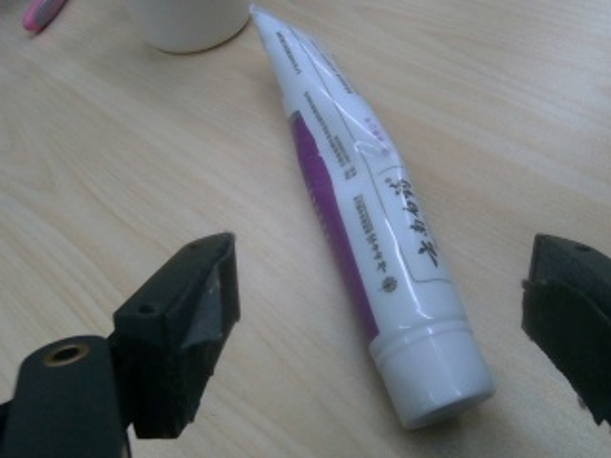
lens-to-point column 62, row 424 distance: 0.05m
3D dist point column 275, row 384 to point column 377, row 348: 0.04m
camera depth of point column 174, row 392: 0.07m
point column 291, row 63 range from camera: 0.18m
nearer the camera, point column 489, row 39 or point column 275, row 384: point column 275, row 384
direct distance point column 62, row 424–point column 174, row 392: 0.02m
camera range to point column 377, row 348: 0.12m
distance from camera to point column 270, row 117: 0.21m
